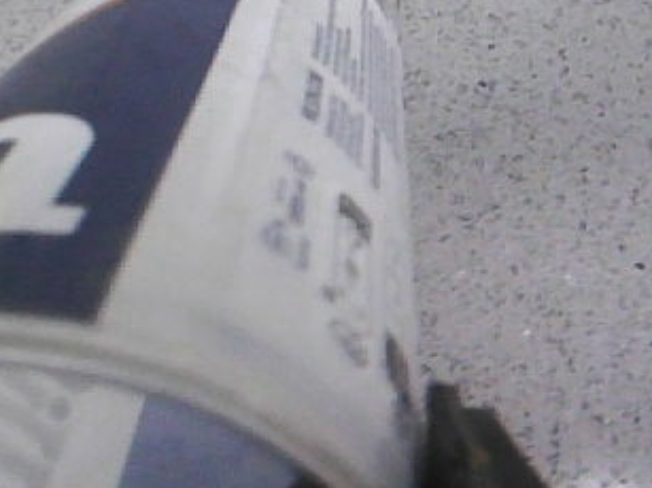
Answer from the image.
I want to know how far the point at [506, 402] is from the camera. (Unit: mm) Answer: The camera is 280 mm from the point at [506, 402].
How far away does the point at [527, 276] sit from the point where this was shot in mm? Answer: Roughly 288 mm.
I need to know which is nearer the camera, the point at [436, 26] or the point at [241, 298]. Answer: Pretty sure it's the point at [241, 298].
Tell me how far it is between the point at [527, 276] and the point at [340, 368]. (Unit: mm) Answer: 190 mm or so.
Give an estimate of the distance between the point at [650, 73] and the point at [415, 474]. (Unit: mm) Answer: About 222 mm, straight-line.
